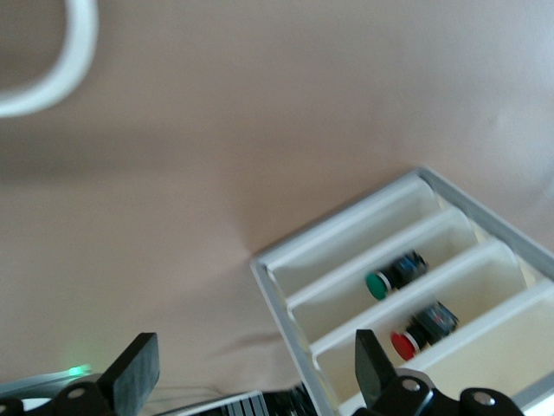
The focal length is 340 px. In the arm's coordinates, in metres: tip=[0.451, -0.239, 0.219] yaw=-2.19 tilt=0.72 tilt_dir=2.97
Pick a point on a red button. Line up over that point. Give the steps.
Red button: pixel (424, 329)
Spot straight below the gripper: (181, 131)
Offset right in the picture ≈ 0.215 m
Offset up in the picture ≈ -0.222 m
Picture right, in the arm's axes = (cos(yaw), sin(yaw)) = (cos(-2.19), sin(-2.19)) = (-0.580, -0.814)
Picture up, in the arm's axes = (-sin(yaw), cos(yaw)) = (0.814, -0.580)
Move = offset right × picture right + offset up × picture up = 0.215 × (-0.580, -0.814) + (-0.222) × (0.814, -0.580) = (-0.305, -0.046) m
New position = tip + move = (0.451, -0.239) + (-0.305, -0.046) = (0.146, -0.285) m
Distance to move = √((-0.305)² + (-0.046)²) = 0.308 m
Lined up already (within 0.02 m)? 0.308 ≥ 0.02, so no
